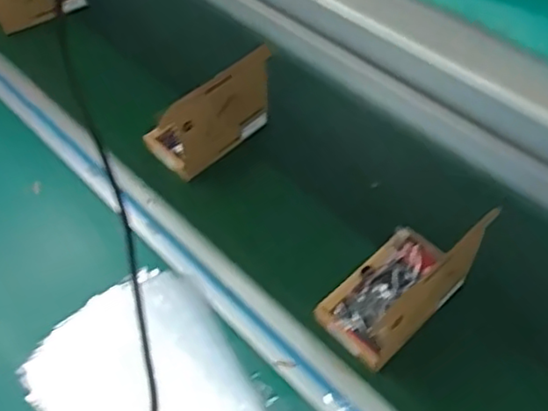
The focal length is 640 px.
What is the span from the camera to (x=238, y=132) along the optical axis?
29.91 inches

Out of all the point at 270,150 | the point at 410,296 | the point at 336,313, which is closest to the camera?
the point at 410,296

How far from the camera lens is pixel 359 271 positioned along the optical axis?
0.624m

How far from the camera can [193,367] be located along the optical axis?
0.600 m

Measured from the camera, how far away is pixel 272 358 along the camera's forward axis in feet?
1.977

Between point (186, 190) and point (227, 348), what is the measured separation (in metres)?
0.256

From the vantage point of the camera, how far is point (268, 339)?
61.7cm

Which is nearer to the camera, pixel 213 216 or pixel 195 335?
pixel 195 335

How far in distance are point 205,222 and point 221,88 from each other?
191 mm

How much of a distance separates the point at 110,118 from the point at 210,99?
50.9 centimetres

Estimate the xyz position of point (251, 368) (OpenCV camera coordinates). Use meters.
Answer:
(-0.021, 0.153, 0.603)

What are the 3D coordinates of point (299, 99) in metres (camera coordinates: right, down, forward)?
(0.029, -0.124, 0.751)

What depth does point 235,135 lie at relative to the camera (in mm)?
763

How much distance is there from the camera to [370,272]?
2.051 feet

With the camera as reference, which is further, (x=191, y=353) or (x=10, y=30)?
(x=10, y=30)

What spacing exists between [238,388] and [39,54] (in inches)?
26.35

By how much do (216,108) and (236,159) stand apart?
0.110 metres

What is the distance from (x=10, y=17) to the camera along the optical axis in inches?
37.17

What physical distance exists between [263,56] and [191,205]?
214mm

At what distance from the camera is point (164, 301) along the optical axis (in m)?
0.639

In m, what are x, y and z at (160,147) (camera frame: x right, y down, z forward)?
(-0.133, -0.067, 0.754)

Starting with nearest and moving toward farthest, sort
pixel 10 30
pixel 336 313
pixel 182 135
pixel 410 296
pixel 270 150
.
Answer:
1. pixel 410 296
2. pixel 336 313
3. pixel 182 135
4. pixel 270 150
5. pixel 10 30

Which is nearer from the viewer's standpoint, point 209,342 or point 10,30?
point 209,342
